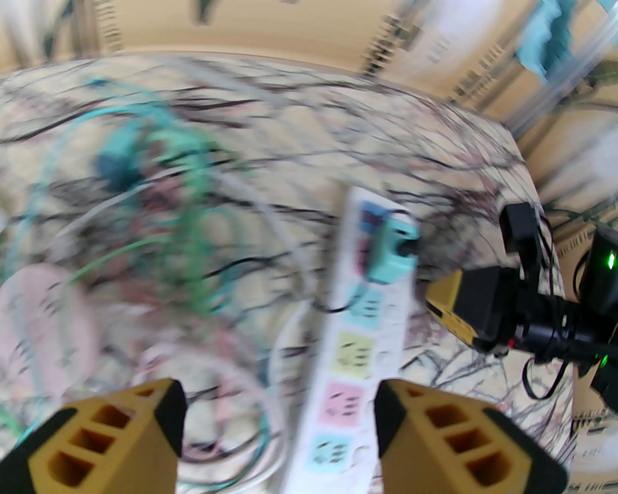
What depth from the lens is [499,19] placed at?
1.032 feet

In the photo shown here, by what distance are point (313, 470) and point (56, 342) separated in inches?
8.45

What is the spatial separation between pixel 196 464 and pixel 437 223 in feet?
1.185

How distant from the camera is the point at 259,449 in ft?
0.712

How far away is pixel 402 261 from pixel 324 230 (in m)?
0.090

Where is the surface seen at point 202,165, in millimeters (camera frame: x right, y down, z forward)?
(-77, -70, 299)

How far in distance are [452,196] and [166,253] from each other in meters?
0.356

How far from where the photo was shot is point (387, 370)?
241 mm

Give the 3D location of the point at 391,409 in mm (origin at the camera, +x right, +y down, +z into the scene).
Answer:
(30, 47, 75)

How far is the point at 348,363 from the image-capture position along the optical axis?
23.5cm

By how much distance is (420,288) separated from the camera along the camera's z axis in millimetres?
316

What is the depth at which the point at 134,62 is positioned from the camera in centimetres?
32.7

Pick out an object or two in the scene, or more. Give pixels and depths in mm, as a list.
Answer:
- dark teal adapter (116, 164): 234 mm
- pink round socket hub (43, 328): 180 mm

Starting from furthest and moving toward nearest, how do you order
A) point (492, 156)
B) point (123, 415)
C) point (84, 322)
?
point (492, 156) → point (84, 322) → point (123, 415)

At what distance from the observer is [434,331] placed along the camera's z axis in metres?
0.302

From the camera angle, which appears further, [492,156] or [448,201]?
[492,156]

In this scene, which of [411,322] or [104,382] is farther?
[411,322]

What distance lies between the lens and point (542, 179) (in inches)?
20.19
